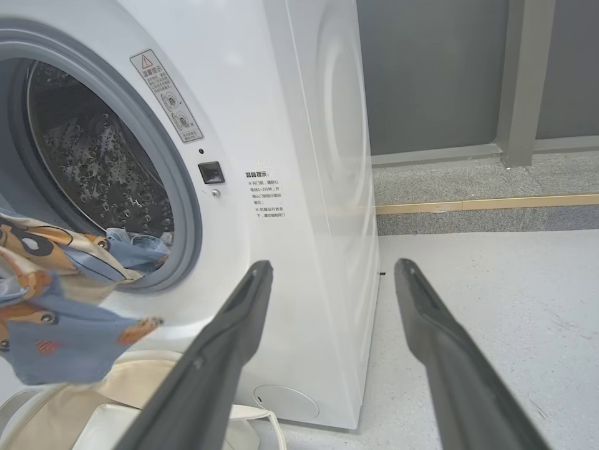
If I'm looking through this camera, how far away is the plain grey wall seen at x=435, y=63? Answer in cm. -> 97.5
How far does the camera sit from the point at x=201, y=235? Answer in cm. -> 37.8
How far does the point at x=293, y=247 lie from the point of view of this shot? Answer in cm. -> 31.9
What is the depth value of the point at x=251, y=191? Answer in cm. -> 29.9
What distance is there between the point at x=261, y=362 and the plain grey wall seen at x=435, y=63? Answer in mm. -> 1035
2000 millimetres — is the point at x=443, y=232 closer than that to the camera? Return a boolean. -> true
